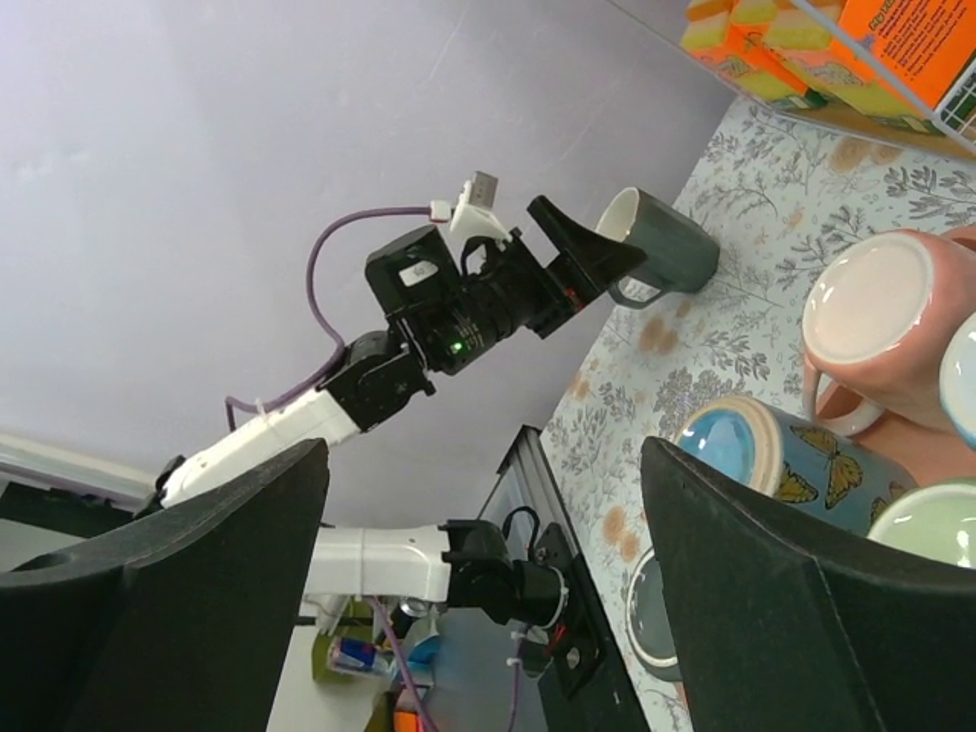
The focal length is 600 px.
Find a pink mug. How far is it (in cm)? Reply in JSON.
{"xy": [886, 308], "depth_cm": 28.5}
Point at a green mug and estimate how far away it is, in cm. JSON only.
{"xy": [682, 252], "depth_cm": 59.0}
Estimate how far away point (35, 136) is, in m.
0.676
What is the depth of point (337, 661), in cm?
99.8
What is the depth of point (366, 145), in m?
0.721
